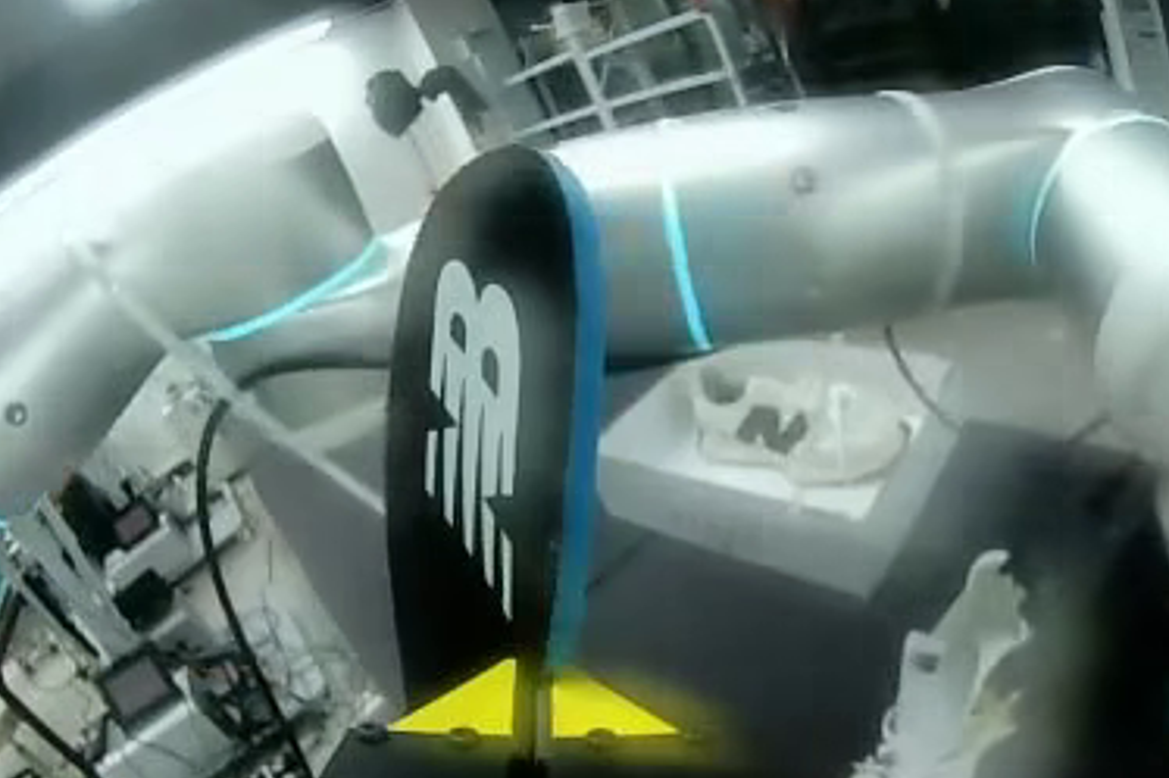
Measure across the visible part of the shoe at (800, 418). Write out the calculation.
Actual size ~ 12.1 cm
Edges: (793, 478), (806, 375)
Size in the image = sqrt((806 - 793)**2 + (478 - 375)**2) = 104 px
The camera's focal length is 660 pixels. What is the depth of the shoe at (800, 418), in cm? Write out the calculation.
Depth = focal length * actual size / size in the image = 660 * 12.1 / 104 = 76.8 cm
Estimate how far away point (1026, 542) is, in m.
0.509
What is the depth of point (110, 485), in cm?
326.8
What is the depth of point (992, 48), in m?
3.016
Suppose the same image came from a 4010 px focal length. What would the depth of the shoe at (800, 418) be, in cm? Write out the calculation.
Depth = focal length * actual size / size in the image = 4010 * 12.1 / 104 = 466.5 cm
